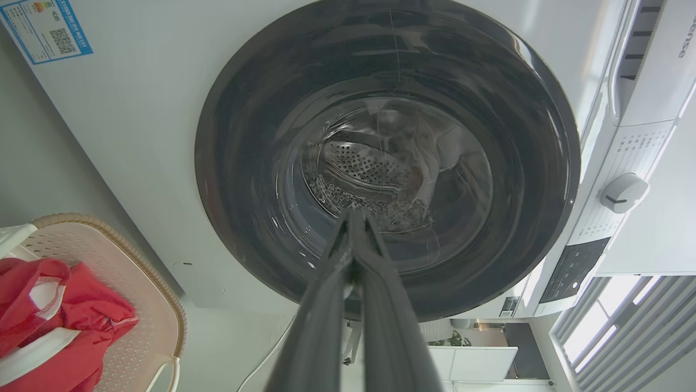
[INFO] the basket seen at 141,306 distance from viewpoint: 41.6 cm
[INFO] the spot at 217,289 distance from viewpoint: 56.5 cm
[INFO] the spot at 181,109 distance from viewpoint: 32.6 cm
